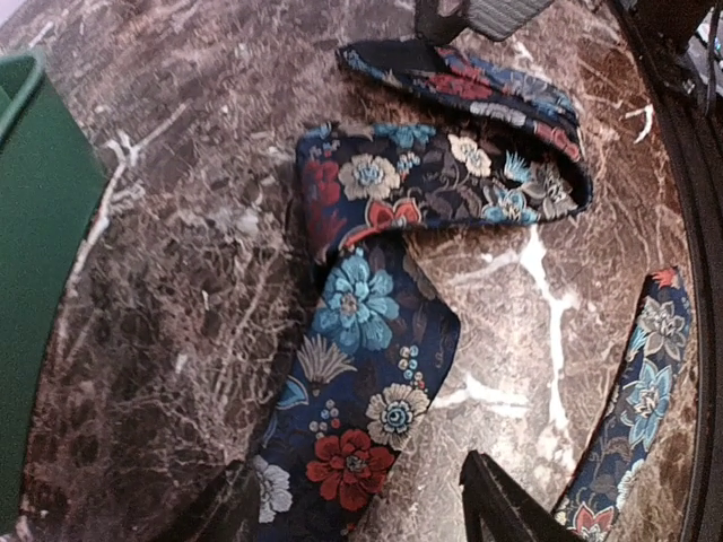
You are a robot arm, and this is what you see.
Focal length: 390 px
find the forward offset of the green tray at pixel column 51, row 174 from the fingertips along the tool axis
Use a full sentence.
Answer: Moving straight along its axis, the tool tip reaches the level of the green tray at pixel column 51, row 174 after 2.9 in.
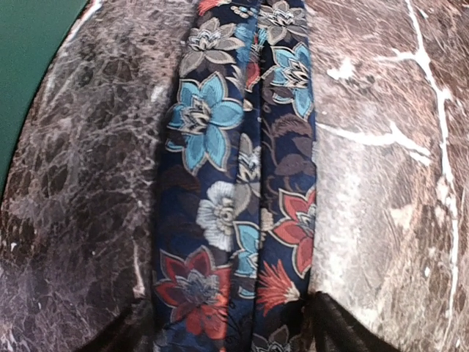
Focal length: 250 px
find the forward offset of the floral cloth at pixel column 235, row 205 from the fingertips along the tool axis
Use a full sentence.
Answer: Moving straight along its axis, the tool tip reaches the level of the floral cloth at pixel column 235, row 205 after 0.8 in.
